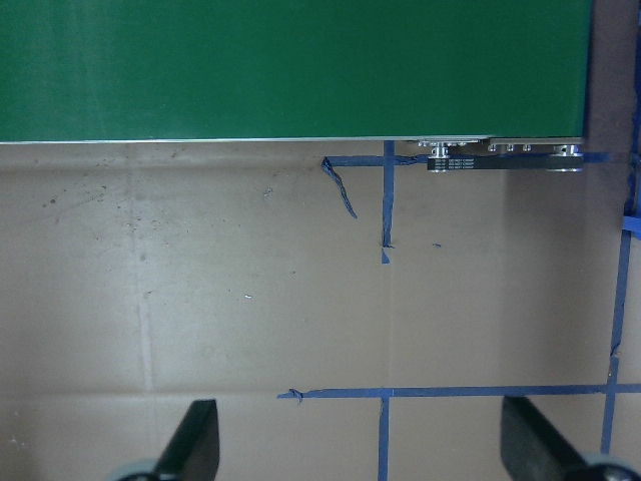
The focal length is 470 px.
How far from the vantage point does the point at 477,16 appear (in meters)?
0.365

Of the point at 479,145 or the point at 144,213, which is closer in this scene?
the point at 479,145

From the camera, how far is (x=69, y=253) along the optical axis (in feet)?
1.522

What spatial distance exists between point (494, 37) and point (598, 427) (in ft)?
1.356

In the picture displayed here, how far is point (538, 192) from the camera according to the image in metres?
0.456

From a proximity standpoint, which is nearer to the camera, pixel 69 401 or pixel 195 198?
pixel 195 198

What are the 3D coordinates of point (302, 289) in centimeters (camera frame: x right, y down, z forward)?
(-2.0, 4.9, 47.1)

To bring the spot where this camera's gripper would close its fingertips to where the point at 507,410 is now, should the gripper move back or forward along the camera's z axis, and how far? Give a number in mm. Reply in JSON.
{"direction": "back", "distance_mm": 20}

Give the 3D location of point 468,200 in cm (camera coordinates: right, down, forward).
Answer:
(14.3, -3.9, 45.7)

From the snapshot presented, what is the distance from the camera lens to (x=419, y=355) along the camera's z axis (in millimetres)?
482

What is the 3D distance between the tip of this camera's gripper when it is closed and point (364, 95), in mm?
276

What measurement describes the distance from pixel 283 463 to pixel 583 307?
1.157 feet

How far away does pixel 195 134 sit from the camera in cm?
37.7

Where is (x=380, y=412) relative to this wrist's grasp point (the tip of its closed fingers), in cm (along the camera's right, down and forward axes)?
(4.9, 12.3, 33.1)

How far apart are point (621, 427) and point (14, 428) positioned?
0.648 m

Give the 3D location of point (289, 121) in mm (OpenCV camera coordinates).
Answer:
(-26, -96, 376)

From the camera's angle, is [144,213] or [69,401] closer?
[144,213]

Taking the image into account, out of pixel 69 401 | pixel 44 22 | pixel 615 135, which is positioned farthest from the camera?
pixel 69 401

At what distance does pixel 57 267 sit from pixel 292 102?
293 mm

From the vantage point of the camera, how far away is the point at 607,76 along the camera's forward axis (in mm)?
439

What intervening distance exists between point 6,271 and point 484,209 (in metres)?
0.481

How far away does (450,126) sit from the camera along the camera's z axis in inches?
14.82

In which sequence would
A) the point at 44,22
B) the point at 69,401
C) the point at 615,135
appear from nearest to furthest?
the point at 44,22 → the point at 615,135 → the point at 69,401

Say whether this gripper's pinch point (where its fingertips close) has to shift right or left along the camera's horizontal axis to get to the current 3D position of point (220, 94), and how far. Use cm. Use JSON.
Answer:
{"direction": "left", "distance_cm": 9.3}

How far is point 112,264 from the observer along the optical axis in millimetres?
466

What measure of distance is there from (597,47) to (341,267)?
1.046 ft

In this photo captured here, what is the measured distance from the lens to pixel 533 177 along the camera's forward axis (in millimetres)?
454
